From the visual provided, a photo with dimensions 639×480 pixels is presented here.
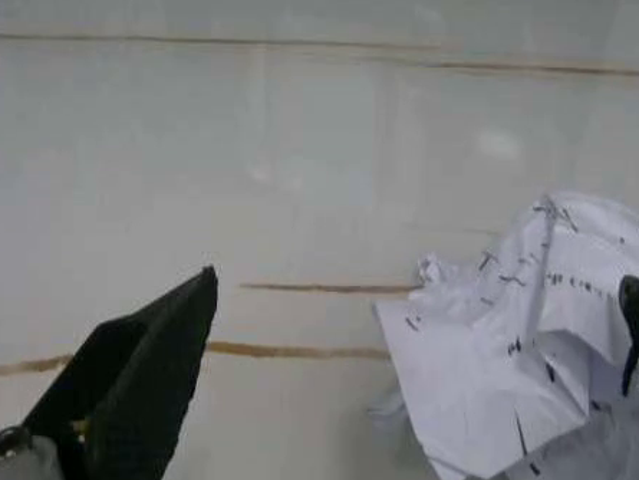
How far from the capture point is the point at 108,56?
0.356 meters

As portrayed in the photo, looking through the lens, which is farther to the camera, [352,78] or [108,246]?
[352,78]

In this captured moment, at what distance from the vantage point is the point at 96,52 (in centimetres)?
36.1

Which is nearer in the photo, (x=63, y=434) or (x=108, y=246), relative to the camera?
(x=63, y=434)

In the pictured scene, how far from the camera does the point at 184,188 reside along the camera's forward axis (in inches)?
9.66

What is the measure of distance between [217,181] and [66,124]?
108 millimetres

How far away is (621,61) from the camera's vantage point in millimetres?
347

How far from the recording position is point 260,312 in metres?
0.188

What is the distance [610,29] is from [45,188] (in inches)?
17.22

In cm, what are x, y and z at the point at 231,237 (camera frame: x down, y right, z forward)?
(-0.1, -3.9, 21.9)

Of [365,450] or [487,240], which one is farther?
[487,240]

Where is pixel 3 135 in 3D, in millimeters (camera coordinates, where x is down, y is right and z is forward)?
(-43, -177, 283)

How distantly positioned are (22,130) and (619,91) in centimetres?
38.6

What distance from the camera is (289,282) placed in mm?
199

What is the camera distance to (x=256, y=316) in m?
0.187

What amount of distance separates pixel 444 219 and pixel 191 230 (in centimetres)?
12.0

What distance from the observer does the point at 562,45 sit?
1.206ft
